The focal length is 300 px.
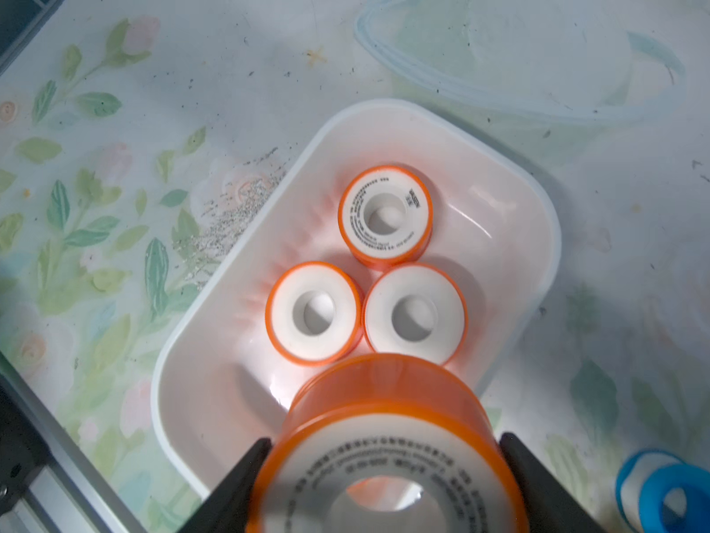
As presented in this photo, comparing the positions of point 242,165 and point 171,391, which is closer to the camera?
point 171,391

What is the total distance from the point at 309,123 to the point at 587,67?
0.246 meters

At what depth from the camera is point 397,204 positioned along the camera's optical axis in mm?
229

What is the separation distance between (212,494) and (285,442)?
1.7cm

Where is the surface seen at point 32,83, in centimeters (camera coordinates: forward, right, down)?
(35.5, -34.4, -18.2)

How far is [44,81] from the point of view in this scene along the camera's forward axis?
1.157ft

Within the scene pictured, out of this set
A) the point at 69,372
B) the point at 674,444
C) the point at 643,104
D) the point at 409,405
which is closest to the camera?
the point at 409,405

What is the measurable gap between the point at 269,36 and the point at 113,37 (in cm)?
17.7

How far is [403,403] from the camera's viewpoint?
0.216ft

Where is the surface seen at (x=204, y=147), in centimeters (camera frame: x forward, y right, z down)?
(30.0, -14.2, -10.5)

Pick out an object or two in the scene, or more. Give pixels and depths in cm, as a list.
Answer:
- blue roll (680, 493): 17.6 cm
- white storage box (243, 249): 20.2 cm

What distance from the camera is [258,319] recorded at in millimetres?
249

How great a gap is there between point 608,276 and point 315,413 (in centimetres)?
24.8

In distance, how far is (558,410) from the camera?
202 millimetres

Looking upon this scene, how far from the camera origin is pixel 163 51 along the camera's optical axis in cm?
33.2

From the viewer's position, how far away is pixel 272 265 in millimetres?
234

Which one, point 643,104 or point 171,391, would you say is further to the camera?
point 643,104

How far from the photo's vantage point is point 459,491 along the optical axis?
6.6 cm
